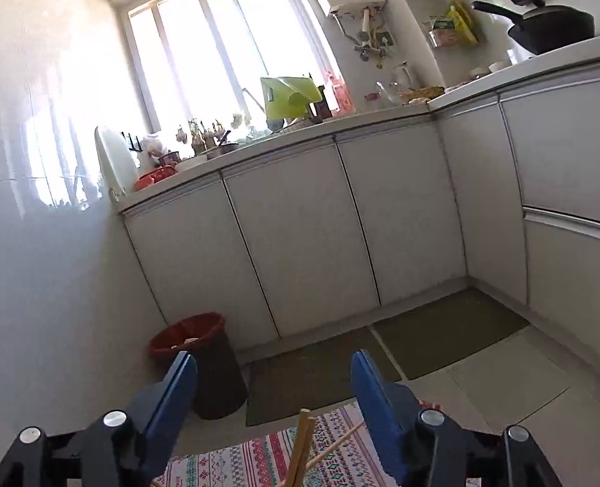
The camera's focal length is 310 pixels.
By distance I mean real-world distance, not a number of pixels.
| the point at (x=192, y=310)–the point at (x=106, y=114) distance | 92.3 centimetres |
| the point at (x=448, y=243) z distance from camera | 113.4 centimetres |
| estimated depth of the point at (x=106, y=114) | 106.8 centimetres |
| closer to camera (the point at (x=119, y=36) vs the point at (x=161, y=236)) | The point at (x=161, y=236) |
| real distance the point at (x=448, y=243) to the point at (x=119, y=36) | 213.6 centimetres |
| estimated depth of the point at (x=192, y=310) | 109.8 centimetres |
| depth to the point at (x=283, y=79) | 124.4 centimetres |
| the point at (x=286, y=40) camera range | 154.5 centimetres |
